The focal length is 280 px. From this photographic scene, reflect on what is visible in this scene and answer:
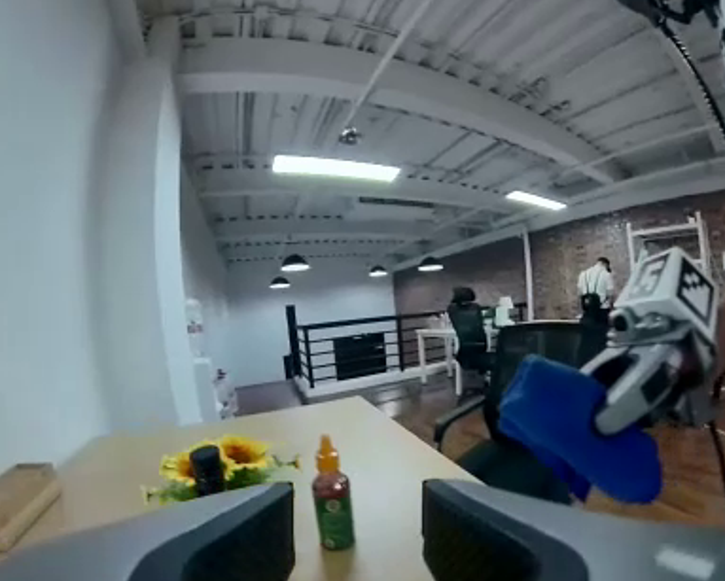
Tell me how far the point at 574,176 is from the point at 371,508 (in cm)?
478.7

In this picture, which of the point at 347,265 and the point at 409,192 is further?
the point at 347,265

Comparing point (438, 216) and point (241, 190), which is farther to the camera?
point (438, 216)

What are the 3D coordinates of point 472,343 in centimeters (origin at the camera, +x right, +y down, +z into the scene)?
(113.2, 52.4, 280.8)

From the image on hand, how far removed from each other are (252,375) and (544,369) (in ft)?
17.285

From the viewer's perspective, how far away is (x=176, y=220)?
4.911 feet

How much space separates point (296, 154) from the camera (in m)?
2.263

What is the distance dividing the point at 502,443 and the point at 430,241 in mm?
4701

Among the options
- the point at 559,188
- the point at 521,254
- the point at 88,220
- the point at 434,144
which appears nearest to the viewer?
the point at 88,220

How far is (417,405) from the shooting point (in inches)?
115.66

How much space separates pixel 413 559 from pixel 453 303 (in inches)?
109.67

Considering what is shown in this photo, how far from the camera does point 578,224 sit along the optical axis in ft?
12.958

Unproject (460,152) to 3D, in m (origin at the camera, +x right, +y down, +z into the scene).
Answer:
(1.185, -1.691, 3.303)

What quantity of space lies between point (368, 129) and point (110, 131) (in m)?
2.328

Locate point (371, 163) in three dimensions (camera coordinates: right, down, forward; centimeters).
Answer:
(8.9, -112.3, 247.5)

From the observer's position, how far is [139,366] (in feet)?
3.250

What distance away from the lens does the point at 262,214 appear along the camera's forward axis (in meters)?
4.630

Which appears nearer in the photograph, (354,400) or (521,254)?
(354,400)

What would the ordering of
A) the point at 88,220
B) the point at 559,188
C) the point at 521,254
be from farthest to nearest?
1. the point at 521,254
2. the point at 559,188
3. the point at 88,220

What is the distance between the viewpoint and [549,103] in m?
2.277

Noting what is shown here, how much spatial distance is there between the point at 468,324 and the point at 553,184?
2.883m

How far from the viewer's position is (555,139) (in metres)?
2.506

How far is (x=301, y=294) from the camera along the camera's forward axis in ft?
17.037
